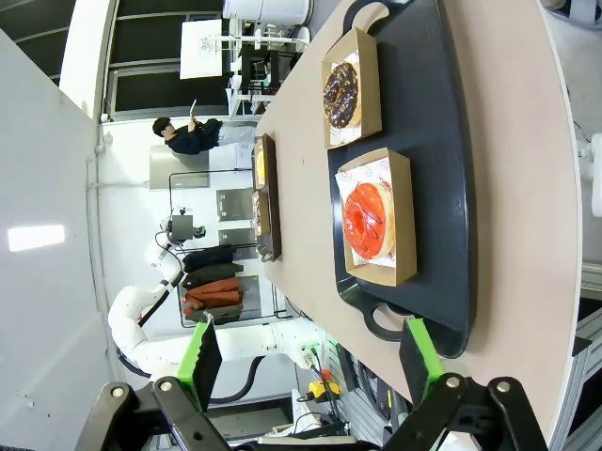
[request] Tell me the distance from the viewpoint to the black tray at (442,188). In cm, please.
[reply] 30.8cm
[request] Please tell me the depth of the red glazed donut at (369,217) as seen from the camera. In cm, please.
[reply] 39.1cm
[request] distance camera the dark chocolate donut at (340,91)
In cm, please.
[reply] 43.5cm
